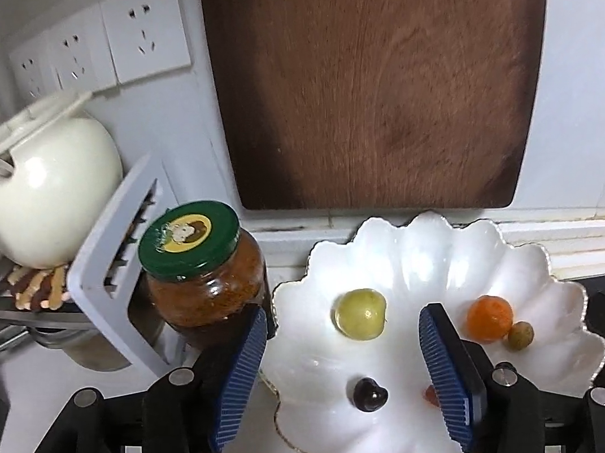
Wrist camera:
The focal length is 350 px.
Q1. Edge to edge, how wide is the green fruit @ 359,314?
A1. approx. 45 millimeters

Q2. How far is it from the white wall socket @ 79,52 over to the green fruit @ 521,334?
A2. approx. 504 millimeters

